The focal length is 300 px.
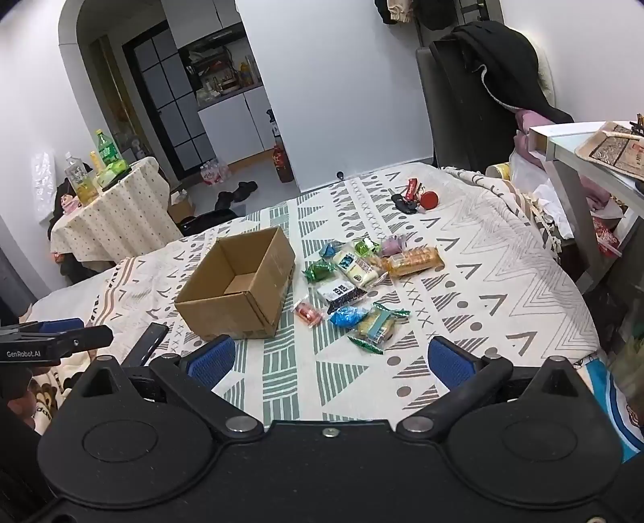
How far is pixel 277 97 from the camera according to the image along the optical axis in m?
1.463

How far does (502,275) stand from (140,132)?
374.7 centimetres

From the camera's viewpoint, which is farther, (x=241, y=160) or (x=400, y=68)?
(x=241, y=160)

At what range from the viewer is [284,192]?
81.48 inches

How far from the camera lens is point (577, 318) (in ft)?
1.025

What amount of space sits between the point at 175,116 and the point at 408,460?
3736mm

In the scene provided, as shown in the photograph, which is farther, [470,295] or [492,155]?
[492,155]

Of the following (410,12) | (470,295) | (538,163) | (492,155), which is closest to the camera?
(470,295)

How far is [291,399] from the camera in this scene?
380 millimetres

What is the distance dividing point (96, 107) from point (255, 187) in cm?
143.7

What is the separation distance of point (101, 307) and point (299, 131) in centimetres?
136.9

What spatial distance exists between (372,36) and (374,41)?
0.096ft

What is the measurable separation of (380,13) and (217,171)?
6.684ft

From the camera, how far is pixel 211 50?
2.396 m

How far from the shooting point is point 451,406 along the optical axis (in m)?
0.062

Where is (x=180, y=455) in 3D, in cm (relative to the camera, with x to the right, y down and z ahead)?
(-2.7, 3.5, 4.2)

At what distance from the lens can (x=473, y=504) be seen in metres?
0.032

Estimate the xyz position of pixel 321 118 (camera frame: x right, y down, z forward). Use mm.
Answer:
(-46, -837, 1573)

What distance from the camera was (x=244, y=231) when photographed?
32.04 inches

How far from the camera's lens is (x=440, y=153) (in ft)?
2.640

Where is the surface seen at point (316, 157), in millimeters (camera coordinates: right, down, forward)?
(-78, -639, 1722)

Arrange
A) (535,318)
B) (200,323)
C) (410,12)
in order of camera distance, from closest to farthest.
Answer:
(535,318) → (200,323) → (410,12)
